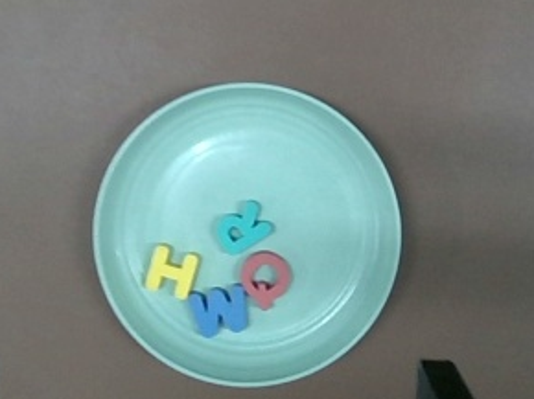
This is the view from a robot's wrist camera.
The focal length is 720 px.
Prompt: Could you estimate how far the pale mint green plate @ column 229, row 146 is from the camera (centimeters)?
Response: ~48.2 centimeters.

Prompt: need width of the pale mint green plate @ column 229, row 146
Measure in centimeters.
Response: ~19.8 centimeters.

